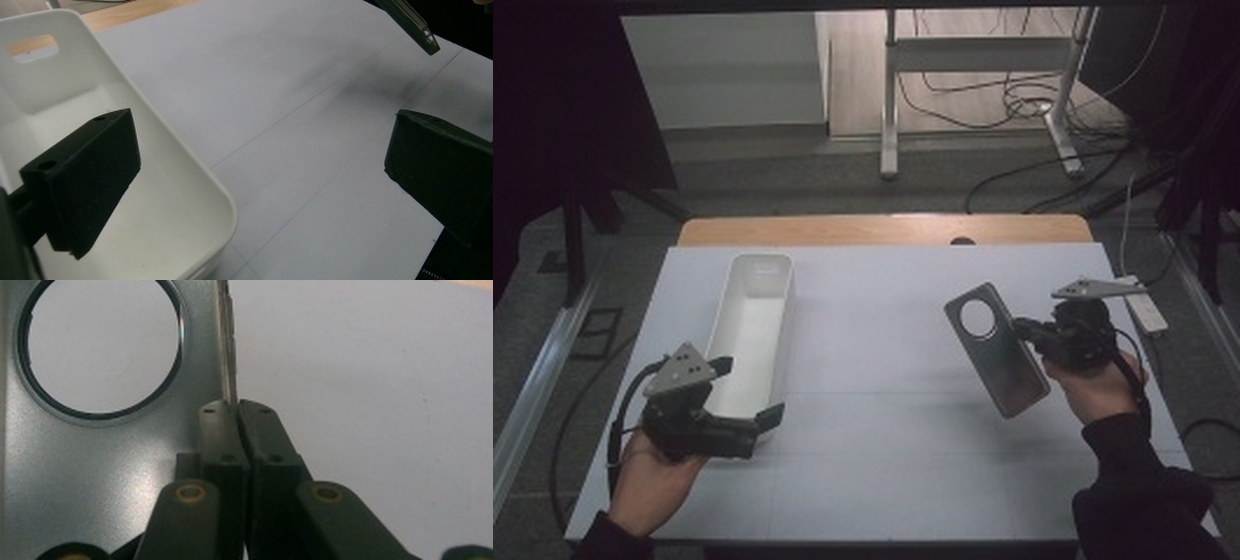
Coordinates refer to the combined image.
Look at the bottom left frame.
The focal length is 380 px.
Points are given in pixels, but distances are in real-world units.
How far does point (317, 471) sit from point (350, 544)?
17.9cm

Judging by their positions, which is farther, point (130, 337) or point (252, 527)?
point (130, 337)

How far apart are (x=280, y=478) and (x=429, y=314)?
0.922 feet

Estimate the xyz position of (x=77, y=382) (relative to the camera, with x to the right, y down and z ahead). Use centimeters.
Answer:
(-12.9, -2.9, 27.6)

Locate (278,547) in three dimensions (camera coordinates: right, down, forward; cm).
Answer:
(0.6, 2.6, 8.0)

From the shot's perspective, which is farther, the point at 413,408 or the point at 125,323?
the point at 125,323

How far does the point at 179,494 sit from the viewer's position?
2.74 inches

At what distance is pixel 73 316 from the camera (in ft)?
1.037

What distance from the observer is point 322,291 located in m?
0.325

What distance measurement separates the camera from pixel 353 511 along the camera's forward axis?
69 millimetres

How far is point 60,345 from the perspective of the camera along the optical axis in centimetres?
29.8

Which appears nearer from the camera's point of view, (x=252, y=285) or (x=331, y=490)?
(x=331, y=490)

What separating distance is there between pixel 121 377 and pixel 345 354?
16.7 cm

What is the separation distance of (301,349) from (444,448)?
11.5 centimetres

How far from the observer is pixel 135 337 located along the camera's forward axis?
11.89 inches

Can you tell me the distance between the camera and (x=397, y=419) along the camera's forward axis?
0.257 m

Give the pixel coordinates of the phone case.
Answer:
(91, 422)

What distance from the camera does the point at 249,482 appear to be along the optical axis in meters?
0.080
